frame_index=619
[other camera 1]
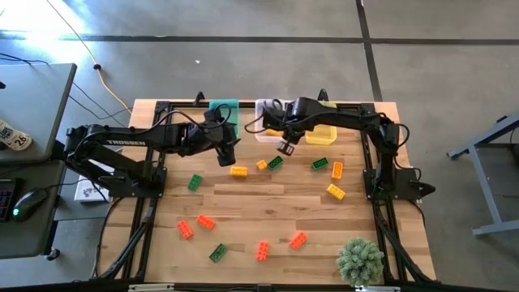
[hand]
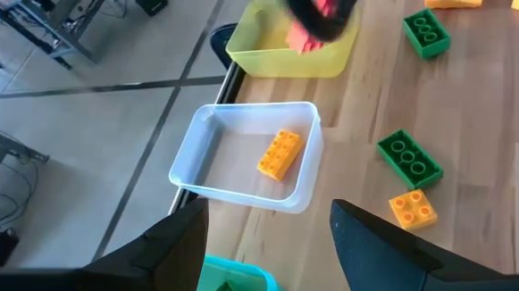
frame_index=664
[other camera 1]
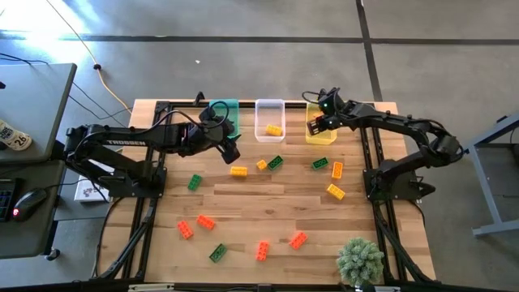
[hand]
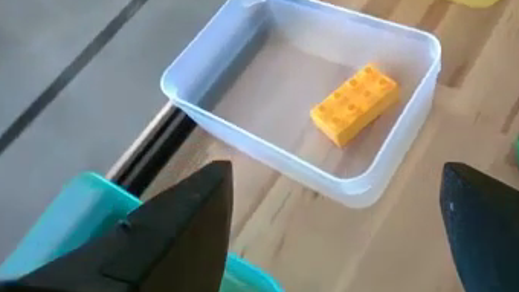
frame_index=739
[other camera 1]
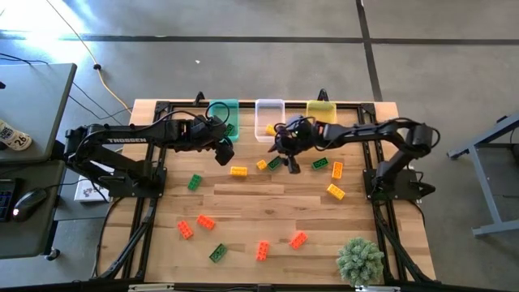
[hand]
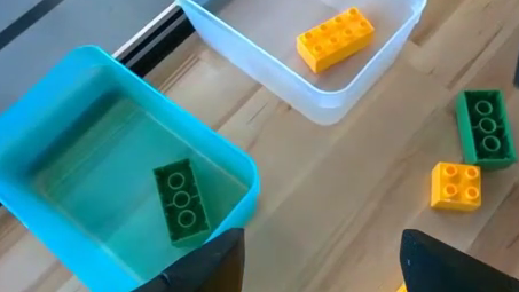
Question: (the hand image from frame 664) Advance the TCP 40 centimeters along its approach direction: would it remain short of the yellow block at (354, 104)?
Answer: No.

